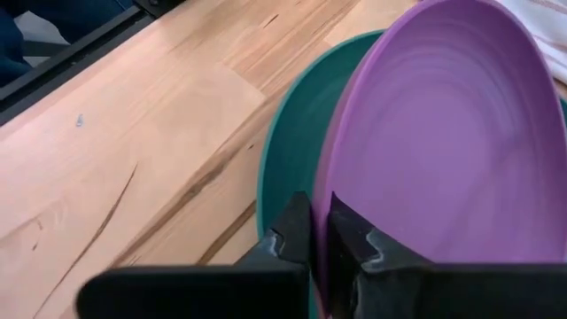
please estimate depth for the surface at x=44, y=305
approx. 0.136 metres
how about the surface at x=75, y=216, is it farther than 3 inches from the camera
yes
